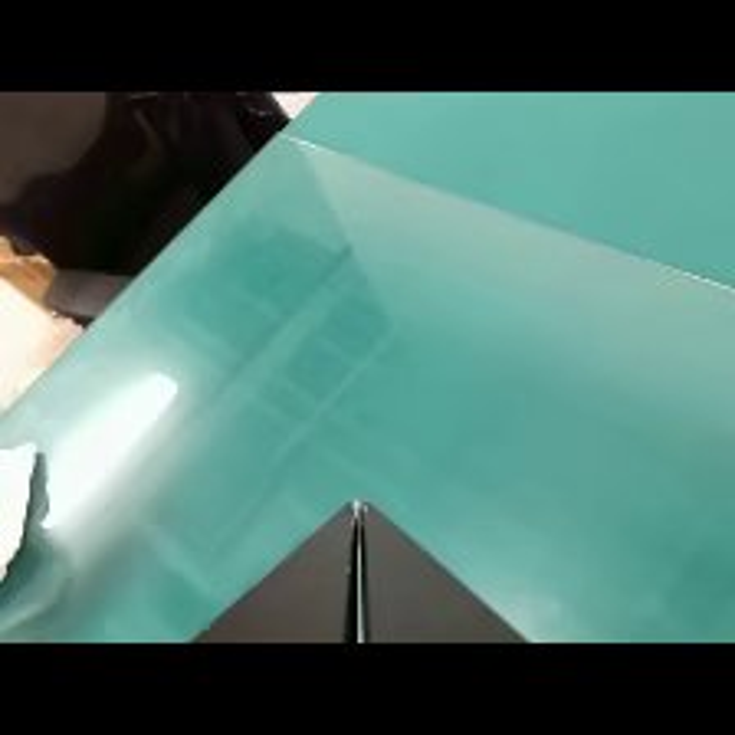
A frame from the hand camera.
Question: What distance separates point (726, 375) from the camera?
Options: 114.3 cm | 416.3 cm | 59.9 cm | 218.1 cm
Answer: 59.9 cm

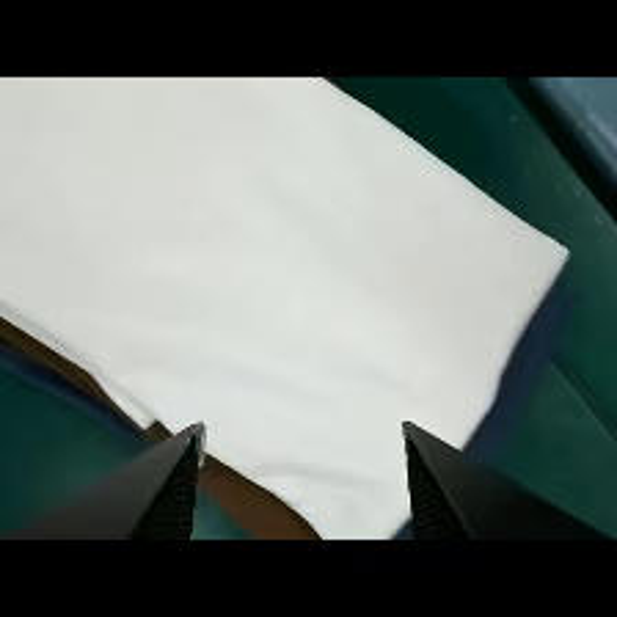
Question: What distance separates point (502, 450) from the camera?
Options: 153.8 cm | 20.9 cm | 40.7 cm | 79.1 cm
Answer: 40.7 cm

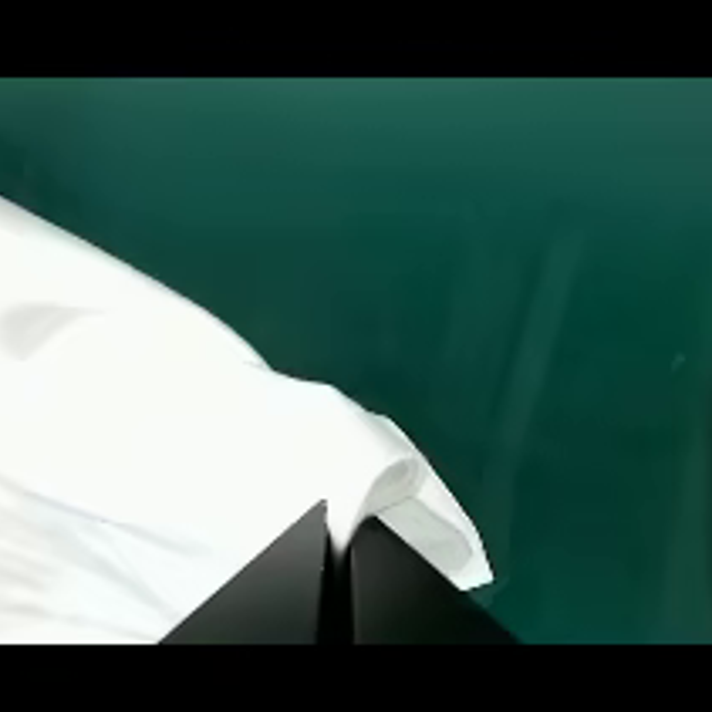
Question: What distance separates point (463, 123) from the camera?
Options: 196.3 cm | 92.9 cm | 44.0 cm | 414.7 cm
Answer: 44.0 cm

